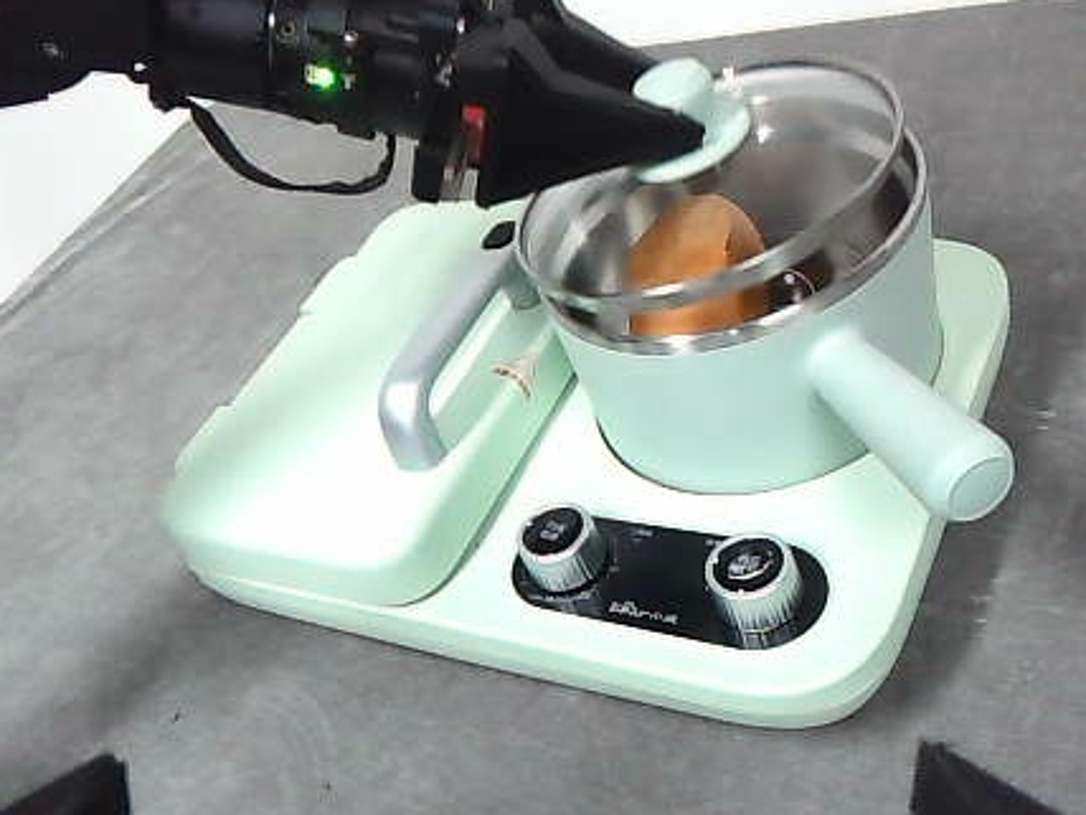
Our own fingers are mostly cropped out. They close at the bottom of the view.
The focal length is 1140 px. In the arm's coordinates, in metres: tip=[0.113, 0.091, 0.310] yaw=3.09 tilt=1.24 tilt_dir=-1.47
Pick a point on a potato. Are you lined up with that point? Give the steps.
Potato: at (693, 262)
Where the gripper would land if it went straight down: below the picture
Offset right in the picture ≈ 0.014 m
Offset up in the picture ≈ 0.327 m
Picture right, in the arm's axes = (cos(yaw), sin(yaw)) = (cos(3.09), sin(3.09)) = (-0.999, 0.052)
Picture up, in the arm's axes = (-sin(yaw), cos(yaw)) = (-0.052, -0.999)
Move = offset right × picture right + offset up × picture up = 0.014 × (-0.999, 0.052) + 0.327 × (-0.052, -0.999) = (-0.031, -0.326) m
New position = tip + move = (0.113, 0.091) + (-0.031, -0.326) = (0.082, -0.235) m
Distance to move = √((-0.031)² + (-0.326)²) = 0.327 m
Lined up (within 0.02 m)? 0.327 ≥ 0.02, so no
